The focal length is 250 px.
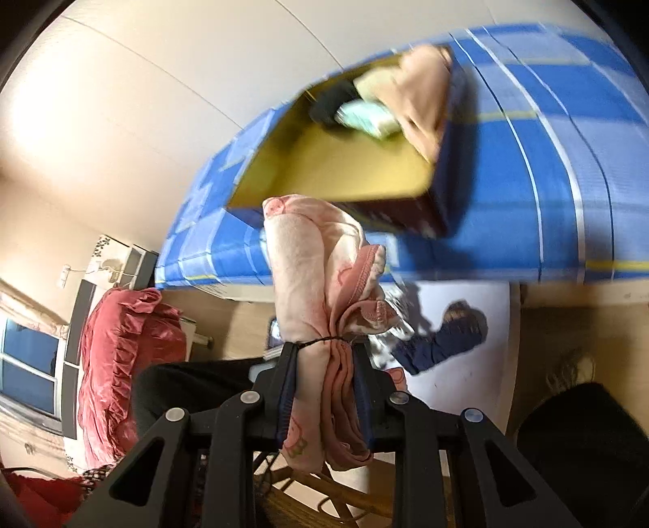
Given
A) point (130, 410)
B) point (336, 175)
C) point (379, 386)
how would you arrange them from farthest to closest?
point (130, 410) → point (336, 175) → point (379, 386)

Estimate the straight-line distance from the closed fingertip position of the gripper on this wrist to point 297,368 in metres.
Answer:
0.026

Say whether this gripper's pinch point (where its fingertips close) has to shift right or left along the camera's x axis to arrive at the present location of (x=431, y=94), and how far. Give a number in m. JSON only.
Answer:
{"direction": "right", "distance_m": 0.088}

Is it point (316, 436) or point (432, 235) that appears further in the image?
point (432, 235)

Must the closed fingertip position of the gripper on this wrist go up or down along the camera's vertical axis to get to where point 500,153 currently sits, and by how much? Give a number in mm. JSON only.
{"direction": "up", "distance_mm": 152}

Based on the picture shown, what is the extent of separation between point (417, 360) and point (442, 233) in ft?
0.967

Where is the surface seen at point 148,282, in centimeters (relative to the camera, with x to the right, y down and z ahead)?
(-186.4, -2.2, 220.7)

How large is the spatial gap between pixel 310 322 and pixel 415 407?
59 mm

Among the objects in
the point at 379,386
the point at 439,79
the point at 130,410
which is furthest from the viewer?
the point at 130,410

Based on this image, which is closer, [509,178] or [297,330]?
[297,330]

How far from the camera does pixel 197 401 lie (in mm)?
362

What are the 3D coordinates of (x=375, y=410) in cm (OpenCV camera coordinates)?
(1.6, 4.0, 7.4)

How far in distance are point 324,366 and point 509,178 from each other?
0.658ft

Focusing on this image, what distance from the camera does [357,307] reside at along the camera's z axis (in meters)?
0.115

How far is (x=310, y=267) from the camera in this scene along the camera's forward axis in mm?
121

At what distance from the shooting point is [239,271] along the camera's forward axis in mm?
401

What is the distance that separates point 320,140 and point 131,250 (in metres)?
2.781

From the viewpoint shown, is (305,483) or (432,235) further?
(305,483)

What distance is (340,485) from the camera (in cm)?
35.4

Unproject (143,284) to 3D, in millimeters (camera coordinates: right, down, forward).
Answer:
(-1907, -5, 2170)

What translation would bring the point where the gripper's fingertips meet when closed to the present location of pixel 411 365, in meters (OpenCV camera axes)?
(0.152, 0.108, 0.293)

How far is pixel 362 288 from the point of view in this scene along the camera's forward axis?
11.7 cm

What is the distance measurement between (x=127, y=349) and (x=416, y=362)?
3.151 feet

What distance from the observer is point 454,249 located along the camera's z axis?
0.619 feet

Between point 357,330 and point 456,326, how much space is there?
1.136 feet

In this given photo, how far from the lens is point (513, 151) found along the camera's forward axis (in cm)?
15.6

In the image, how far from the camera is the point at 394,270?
23.1cm
